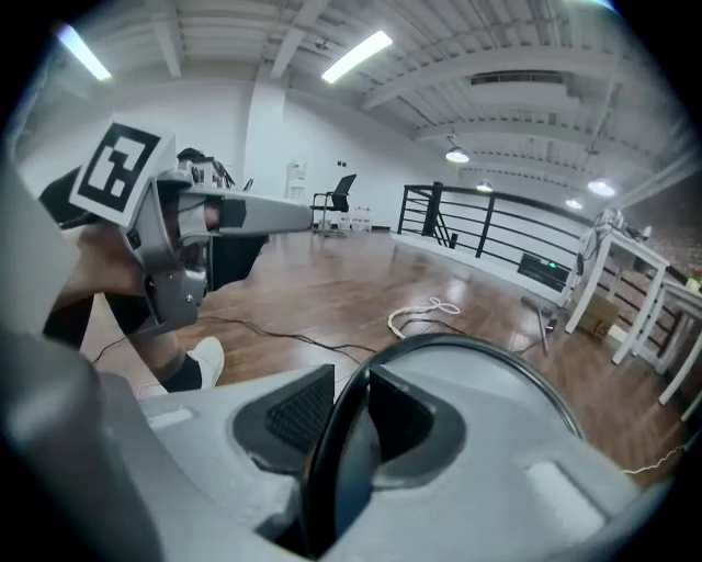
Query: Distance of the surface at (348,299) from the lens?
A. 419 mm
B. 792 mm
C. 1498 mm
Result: B
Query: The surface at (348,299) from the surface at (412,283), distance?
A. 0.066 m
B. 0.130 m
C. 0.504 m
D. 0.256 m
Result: C
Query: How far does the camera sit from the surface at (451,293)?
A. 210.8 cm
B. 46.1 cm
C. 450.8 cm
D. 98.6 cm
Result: D
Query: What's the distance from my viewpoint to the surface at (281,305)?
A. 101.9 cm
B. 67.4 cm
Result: B
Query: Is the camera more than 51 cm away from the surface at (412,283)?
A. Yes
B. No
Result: A
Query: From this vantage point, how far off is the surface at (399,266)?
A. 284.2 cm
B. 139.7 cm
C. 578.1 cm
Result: B
